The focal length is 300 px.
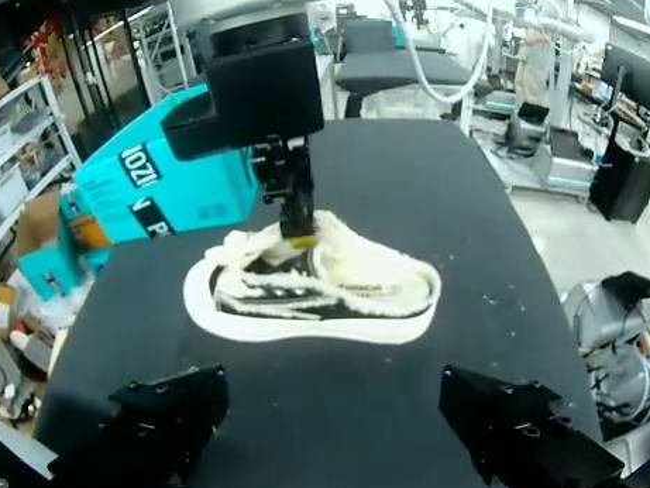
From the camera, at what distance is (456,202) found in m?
0.417

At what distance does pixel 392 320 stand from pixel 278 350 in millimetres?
117

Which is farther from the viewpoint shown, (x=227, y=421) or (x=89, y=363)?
(x=89, y=363)

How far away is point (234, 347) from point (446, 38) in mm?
4395

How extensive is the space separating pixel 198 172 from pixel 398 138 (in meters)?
0.416

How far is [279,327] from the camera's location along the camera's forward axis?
0.901 ft

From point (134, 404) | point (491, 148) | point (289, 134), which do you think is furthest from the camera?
point (491, 148)

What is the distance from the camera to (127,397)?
0.061 m

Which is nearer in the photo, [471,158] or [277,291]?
[277,291]

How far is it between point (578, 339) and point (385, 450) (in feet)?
3.249

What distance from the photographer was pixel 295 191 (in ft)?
0.657

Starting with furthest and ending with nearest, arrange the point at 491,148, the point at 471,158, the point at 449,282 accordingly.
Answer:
the point at 491,148 > the point at 471,158 > the point at 449,282

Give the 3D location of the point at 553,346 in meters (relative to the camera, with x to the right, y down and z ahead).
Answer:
(0.241, 0.103, 0.233)

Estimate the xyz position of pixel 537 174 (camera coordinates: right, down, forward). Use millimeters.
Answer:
(1427, -505, 1607)

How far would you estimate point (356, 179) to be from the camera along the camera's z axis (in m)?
0.485

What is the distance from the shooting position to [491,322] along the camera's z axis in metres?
0.268

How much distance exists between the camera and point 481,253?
338 mm

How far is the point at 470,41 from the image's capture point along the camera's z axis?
9.774 ft

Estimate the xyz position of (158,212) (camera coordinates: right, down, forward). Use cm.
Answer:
(-25.6, -5.3, 40.9)

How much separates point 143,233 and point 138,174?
0.393 ft

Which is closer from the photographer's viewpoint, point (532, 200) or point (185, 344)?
point (185, 344)

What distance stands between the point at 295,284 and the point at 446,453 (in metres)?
0.190

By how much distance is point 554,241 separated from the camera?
127.8 centimetres
